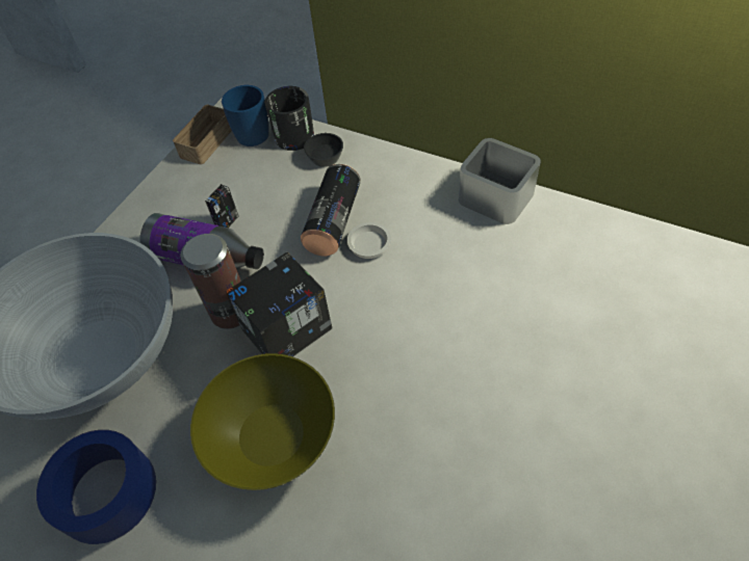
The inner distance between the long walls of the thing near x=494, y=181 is 6.9 cm.
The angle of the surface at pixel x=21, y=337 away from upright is 45 deg.
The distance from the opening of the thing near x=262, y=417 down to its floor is 4.7 cm.
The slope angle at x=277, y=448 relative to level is 0 deg.
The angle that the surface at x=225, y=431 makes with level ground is 42 deg.
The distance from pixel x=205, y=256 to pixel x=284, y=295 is 9.9 cm.
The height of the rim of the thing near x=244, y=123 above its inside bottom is 7.0 cm.
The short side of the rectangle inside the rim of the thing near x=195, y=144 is 4.3 cm.
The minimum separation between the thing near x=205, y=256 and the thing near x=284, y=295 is 0.6 cm.
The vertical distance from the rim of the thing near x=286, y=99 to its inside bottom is 6.8 cm.
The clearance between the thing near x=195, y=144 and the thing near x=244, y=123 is 0.7 cm.
